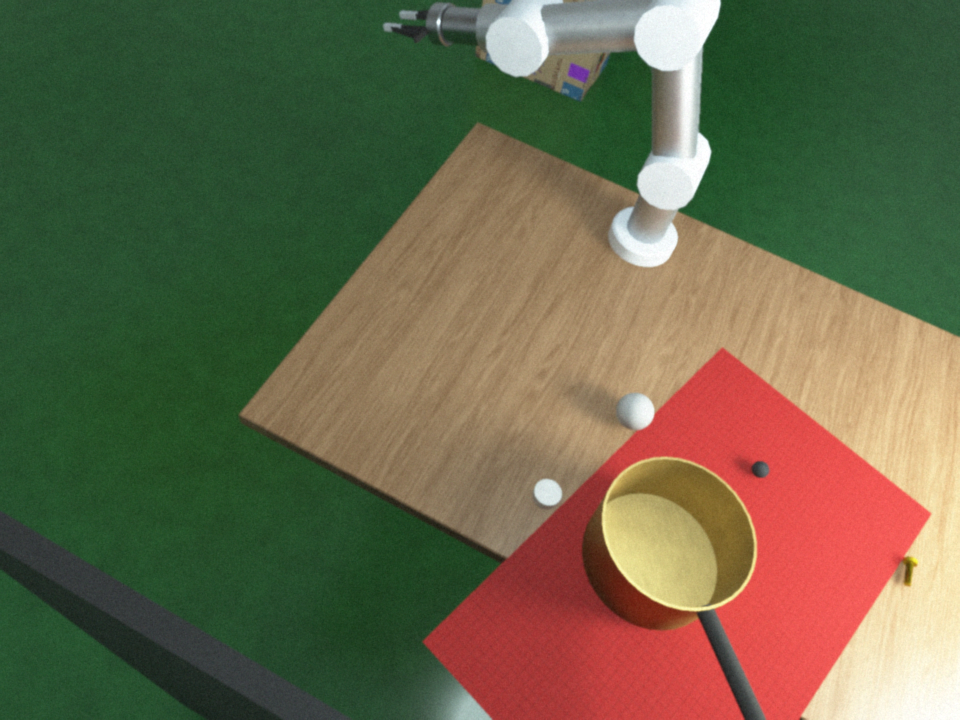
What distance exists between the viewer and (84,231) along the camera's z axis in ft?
6.81

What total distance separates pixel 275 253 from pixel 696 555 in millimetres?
1522

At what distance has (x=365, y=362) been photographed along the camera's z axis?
1.14m

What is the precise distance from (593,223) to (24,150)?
1819mm

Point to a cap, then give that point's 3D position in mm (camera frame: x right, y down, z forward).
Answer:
(546,494), at (94, 189, 1042)

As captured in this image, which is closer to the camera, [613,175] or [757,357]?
[757,357]

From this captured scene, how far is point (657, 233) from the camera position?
128.4cm

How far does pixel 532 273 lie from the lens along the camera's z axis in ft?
4.20

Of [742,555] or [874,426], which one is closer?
[742,555]

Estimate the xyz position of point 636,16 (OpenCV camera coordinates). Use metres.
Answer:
(0.214, -0.470, 1.013)

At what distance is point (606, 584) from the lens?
94.6cm

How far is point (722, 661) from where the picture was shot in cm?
84.5

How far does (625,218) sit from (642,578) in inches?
25.31

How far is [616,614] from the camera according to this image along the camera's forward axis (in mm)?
977

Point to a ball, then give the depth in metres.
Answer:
(760, 469), 1.101 metres

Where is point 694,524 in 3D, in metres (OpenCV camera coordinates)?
(0.307, 0.236, 1.060)

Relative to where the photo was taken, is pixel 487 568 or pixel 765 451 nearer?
pixel 765 451

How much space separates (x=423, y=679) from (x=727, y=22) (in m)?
2.84

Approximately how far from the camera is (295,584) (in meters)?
1.64
